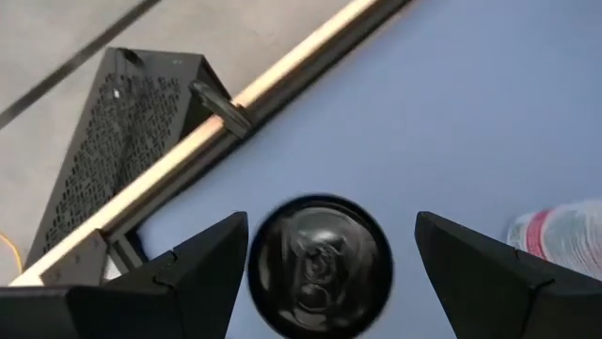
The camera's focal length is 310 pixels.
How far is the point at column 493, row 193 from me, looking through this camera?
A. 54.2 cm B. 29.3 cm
B. 29.3 cm

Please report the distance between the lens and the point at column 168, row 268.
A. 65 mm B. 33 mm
A. 65 mm

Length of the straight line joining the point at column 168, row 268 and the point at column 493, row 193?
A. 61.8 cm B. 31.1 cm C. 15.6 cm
B. 31.1 cm

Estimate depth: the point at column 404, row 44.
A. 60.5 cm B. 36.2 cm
B. 36.2 cm

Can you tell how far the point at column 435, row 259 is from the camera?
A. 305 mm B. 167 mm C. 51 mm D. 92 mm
D. 92 mm

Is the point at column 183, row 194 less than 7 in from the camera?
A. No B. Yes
A. No

